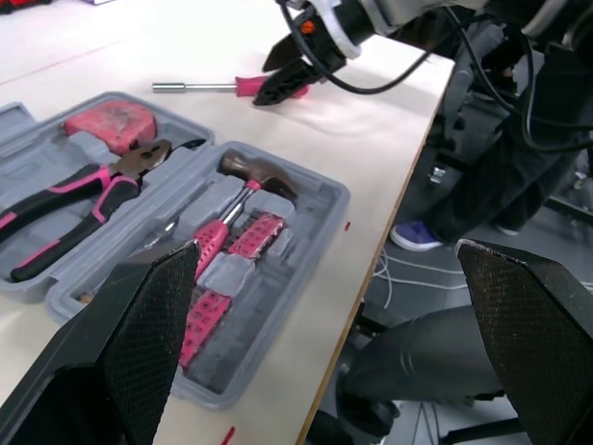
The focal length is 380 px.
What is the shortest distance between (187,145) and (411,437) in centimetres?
90.5

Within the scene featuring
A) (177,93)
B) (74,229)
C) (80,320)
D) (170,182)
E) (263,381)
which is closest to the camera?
(80,320)

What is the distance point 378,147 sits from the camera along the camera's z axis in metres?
0.414

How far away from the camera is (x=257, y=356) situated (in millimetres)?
209

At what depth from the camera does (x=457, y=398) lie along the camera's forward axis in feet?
1.336

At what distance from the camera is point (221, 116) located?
1.288 ft

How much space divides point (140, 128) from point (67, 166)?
0.217 feet

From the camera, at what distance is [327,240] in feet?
0.927

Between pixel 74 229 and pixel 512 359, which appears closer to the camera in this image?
pixel 512 359

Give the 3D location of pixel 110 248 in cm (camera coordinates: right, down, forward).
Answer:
(-11.7, 1.6, 23.4)

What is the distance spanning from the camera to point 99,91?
382mm

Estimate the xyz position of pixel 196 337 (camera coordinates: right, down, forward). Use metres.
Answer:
(-0.055, 0.063, 0.207)

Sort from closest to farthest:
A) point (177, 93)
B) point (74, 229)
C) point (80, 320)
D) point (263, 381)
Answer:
1. point (80, 320)
2. point (263, 381)
3. point (74, 229)
4. point (177, 93)

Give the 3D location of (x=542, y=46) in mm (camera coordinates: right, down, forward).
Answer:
(203, -145, 309)

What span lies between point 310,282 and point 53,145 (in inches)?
9.13

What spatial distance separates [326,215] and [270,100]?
176 millimetres

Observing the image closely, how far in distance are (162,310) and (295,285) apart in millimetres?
170

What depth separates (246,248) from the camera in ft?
0.841

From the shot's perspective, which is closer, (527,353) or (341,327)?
(527,353)

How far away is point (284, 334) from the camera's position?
0.239 m

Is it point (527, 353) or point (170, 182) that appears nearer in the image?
point (527, 353)

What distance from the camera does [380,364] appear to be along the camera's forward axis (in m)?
0.492

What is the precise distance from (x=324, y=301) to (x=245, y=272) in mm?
61
